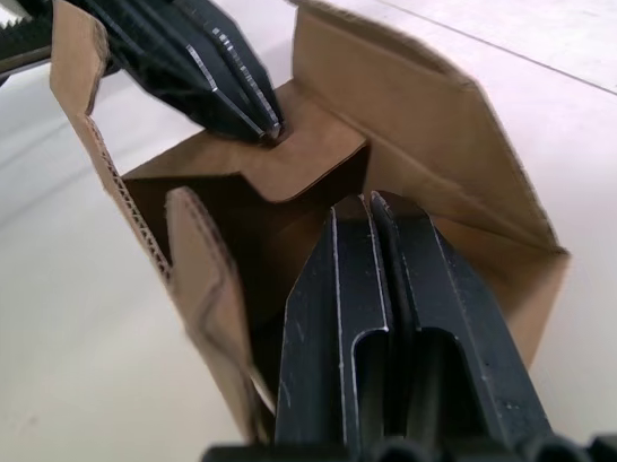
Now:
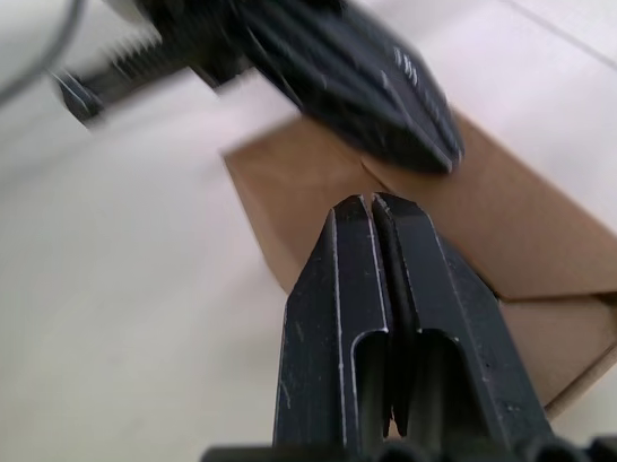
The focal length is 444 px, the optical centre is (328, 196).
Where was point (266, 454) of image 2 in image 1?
on the gripper
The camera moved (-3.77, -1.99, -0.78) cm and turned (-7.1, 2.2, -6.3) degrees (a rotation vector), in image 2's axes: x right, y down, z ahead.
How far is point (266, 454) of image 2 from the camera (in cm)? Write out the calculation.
In image 1: it moves with the camera, so can't triangulate
Depth by eye: about 5.0 cm
